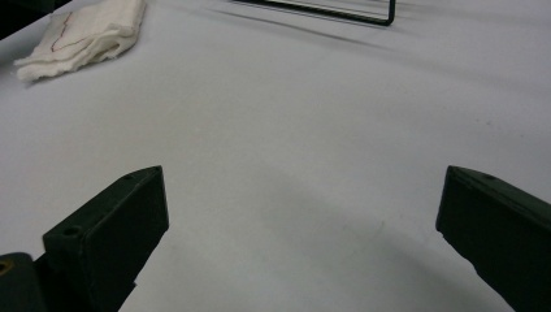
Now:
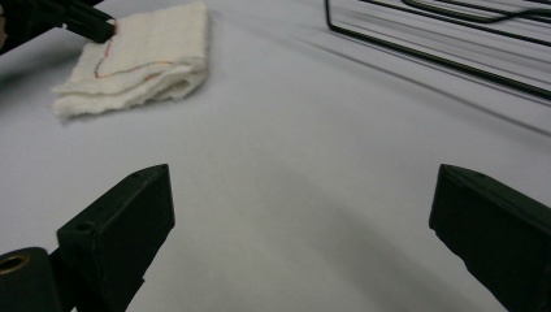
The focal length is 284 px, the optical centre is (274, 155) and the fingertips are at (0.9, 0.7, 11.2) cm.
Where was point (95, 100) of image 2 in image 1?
[50, 66]
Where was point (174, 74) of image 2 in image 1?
[106, 36]
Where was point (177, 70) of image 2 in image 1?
[107, 33]
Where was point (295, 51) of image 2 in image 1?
[201, 16]
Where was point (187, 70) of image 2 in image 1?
[115, 33]
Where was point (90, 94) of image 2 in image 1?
[46, 61]
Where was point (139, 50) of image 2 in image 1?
[85, 27]
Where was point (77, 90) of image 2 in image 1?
[36, 59]
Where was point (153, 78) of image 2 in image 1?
[92, 42]
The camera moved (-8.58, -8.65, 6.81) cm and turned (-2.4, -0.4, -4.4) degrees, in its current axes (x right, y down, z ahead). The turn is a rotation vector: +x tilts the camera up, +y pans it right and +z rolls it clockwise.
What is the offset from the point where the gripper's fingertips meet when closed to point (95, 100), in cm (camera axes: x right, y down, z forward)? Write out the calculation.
Match in image 1: (50, 66)
Lens distortion: small
With the camera's turn undone = (50, 66) rotated by (2.4, 0.4, 4.4) degrees = (58, 36)
Disparity in y = 36 - 100 = -64 px
Pixels from centre = 36 - 155 = -119 px
Depth = (focal length × move down - pixels from centre × move ahead) / disparity = (284 × (-8.65) - (-119) × 6.81) / (-64) = (-2456.6 - (-810.39)) / (-64) = -1646.21 / (-64) = 25.7 cm
Right of the camera ≈ -16.4 cm
Down from the camera ≈ -5.1 cm
Offset = (right, down, depth) - fingertips = (-16.4, -5.1, 25.7) - (0.9, 0.7, 11.2) = (-17.3, -5.8, 14.5) cm
Between the fingers? no
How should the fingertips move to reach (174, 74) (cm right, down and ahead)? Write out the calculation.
Match in image 1: (106, 36)
Lens distortion: small
With the camera's turn undone = (106, 36) rotated by (2.4, 0.4, 4.4) degrees = (116, 10)
Disparity in y = 10 - 74 = -64 px
Pixels from centre = 10 - 155 = -145 px
Depth = (focal length × move down - pixels from centre × move ahead) / disparity = (284 × (-8.65) - (-145) × 6.81) / (-64) = (-2456.6 - (-987.45)) / (-64) = -1469.15 / (-64) = 23.0 cm
Right of the camera = (x - centre x) × depth / focal length = (174 - 274) × 23.0 / 284 = -8.1 cm
Down from the camera = (y - centre y) × depth / focal length = (74 - 155) × 23.0 / 284 = -6.6 cm
Offset = (right, down, depth) - fingertips = (-8.1, -6.6, 23.0) - (0.9, 0.7, 11.2) = (-9.0, -7.3, 11.8) cm
Between the fingers? no
